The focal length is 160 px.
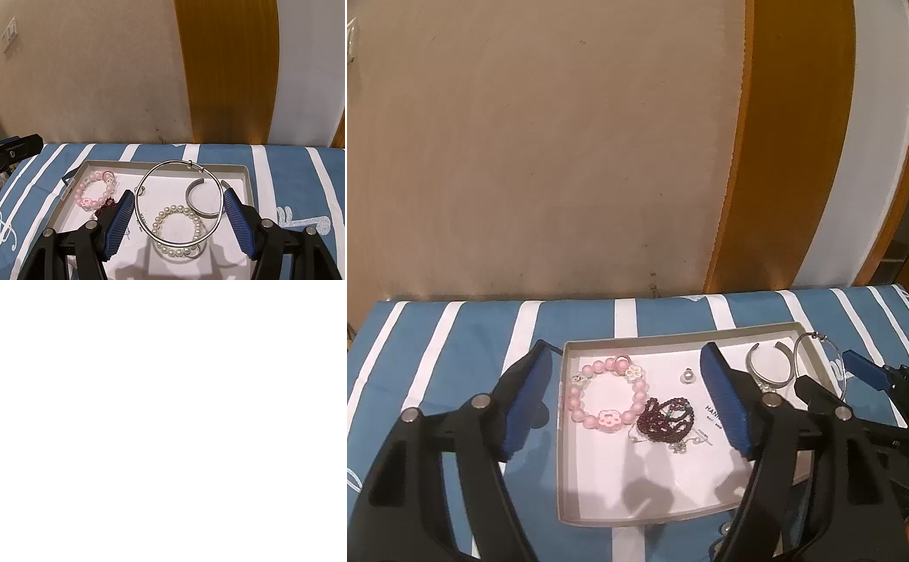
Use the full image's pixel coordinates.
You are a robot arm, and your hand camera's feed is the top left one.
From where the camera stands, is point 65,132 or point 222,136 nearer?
point 222,136

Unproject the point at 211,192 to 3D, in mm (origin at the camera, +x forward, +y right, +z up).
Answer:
(226, 57, -78)

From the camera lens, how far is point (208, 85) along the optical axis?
0.874ft

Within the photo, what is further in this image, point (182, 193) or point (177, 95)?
point (177, 95)

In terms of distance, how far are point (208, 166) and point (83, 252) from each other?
0.694ft

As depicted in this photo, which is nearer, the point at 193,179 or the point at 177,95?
the point at 193,179

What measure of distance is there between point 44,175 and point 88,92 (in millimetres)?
248

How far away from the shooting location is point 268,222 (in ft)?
0.22

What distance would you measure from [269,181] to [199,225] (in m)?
0.13

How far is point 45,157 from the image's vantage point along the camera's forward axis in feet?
1.29

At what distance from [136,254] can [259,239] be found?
0.17 meters

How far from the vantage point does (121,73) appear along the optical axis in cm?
30.6

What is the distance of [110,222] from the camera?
75mm

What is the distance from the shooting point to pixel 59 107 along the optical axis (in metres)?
0.40

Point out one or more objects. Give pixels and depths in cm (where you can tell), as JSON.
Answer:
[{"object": "pearl bracelet", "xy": [157, 225]}, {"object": "silver cuff", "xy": [189, 197], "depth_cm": 22.6}, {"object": "dark red bead strand", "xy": [103, 208]}, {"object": "large thin silver bangle", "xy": [189, 163]}, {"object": "shallow white tray", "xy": [248, 190], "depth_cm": 19.8}, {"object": "pink bead bracelet", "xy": [86, 202]}]

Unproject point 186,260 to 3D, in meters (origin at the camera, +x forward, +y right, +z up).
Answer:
(0.152, 0.016, -0.142)

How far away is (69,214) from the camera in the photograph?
0.22 meters

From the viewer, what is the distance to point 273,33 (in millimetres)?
177
